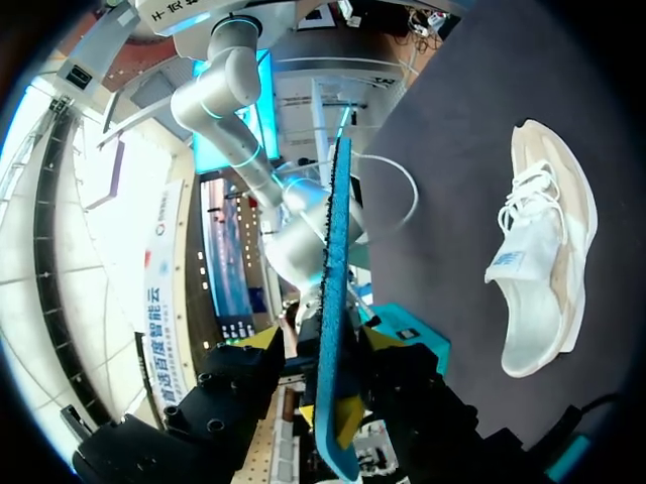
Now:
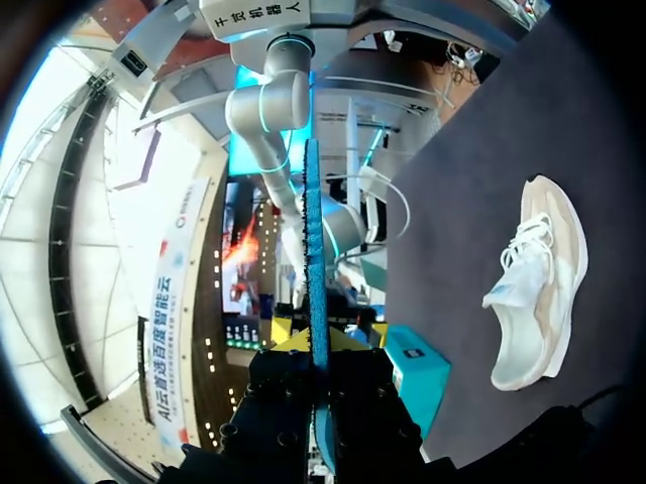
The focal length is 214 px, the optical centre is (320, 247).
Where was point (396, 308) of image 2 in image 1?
[383, 286]
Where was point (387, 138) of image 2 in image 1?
[355, 115]
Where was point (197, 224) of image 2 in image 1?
[176, 229]
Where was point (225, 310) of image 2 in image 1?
[217, 310]
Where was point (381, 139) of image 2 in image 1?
[348, 117]
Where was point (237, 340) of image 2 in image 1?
[234, 338]
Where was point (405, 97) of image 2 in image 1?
[369, 71]
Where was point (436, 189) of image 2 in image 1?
[409, 154]
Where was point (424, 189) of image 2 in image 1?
[396, 156]
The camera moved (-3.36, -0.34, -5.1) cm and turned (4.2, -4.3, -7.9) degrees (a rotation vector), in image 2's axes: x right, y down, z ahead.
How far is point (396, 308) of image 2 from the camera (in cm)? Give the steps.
In image 1: (383, 286)
Lens distortion: small
Without the rotation = (383, 286) rotated by (-4.2, 4.3, 7.9) degrees = (395, 313)
Shift in y = 313 - 308 = 5 px, too small to triangulate
Depth: about 88.0 cm
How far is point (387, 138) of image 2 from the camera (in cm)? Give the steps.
In image 1: (355, 115)
Lens distortion: too large to triangulate
Depth: about 325.4 cm
